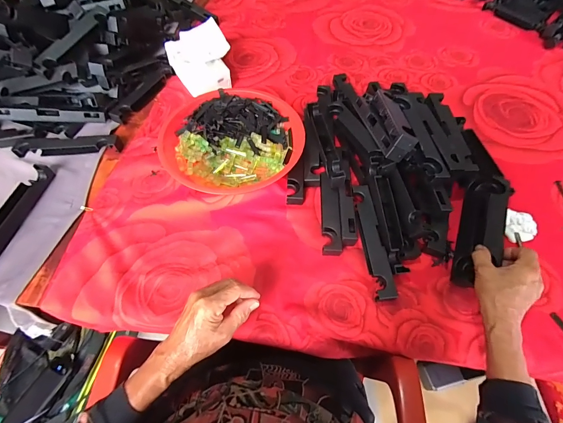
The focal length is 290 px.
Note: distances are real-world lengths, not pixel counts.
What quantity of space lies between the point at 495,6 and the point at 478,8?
0.047 m

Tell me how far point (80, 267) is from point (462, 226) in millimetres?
618

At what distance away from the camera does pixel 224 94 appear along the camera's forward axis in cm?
57.3

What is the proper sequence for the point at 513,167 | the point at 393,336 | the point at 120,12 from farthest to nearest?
the point at 120,12, the point at 513,167, the point at 393,336

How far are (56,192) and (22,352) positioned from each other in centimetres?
57.9

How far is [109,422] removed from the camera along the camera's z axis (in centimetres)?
31.6

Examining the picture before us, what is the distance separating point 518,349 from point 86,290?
59.5 centimetres

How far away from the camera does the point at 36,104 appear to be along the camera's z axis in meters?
0.615

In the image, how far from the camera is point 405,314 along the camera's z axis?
17.54 inches

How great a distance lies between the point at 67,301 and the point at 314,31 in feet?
2.859

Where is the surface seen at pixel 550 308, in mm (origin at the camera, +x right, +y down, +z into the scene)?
(417, 149, 454)

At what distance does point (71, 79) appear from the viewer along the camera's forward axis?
59.5 centimetres

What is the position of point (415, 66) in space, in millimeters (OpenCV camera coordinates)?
(359, -390, 764)

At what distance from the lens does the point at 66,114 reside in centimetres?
60.0

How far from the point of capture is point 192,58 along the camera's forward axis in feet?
2.132

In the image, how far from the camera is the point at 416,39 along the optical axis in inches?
32.49

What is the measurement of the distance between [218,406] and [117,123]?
23.37 inches

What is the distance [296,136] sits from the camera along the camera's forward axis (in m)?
0.535

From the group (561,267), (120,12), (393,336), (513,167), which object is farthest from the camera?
(120,12)

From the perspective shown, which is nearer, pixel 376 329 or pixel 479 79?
pixel 376 329

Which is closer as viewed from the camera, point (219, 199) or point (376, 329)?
point (376, 329)

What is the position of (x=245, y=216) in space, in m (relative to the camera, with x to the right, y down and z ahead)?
(-0.062, 0.008, 0.512)

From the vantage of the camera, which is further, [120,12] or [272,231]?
[120,12]
